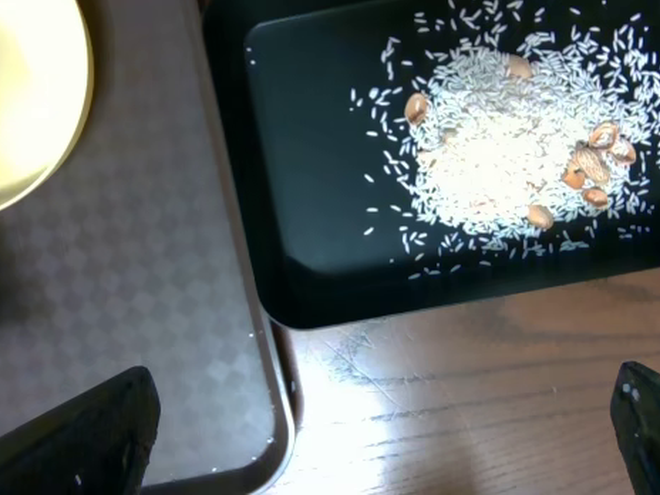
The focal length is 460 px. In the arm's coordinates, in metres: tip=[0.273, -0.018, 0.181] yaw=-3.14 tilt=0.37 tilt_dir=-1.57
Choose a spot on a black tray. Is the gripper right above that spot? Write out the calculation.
Black tray: pixel (312, 30)
Where the gripper would land: (376, 275)
Error right in the picture ≈ -0.039 m
Error up in the picture ≈ 0.145 m
Picture right, in the arm's axes = (cos(yaw), sin(yaw)) = (cos(-3.14), sin(-3.14)) = (-1.000, -0.002)
Picture up, in the arm's axes = (-sin(yaw), cos(yaw)) = (0.002, -1.000)
Move = error right * picture right + error up * picture up = -0.039 * (-1.000, -0.002) + 0.145 * (0.002, -1.000) = (0.039, -0.145) m
Target = tip + move = (0.273, -0.018) + (0.039, -0.145) = (0.312, -0.163) m
Distance to move = sqrt(0.039^2 + (-0.145)^2) = 0.150 m
Lined up (within 0.02 m)? 0.150 >= 0.02, so no
